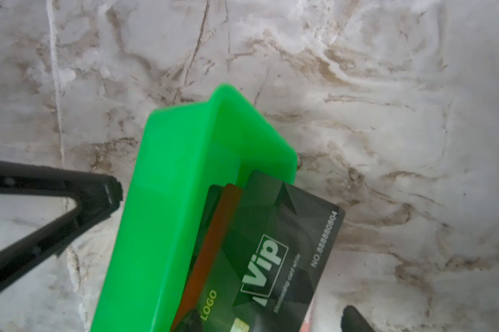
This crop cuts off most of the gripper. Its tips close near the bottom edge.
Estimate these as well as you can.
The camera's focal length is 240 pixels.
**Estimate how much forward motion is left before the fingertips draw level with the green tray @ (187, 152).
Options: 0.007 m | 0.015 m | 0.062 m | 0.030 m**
0.030 m

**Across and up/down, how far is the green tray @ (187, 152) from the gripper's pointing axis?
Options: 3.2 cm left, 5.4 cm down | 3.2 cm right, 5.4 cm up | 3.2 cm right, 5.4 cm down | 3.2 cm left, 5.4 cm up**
3.2 cm left, 5.4 cm up

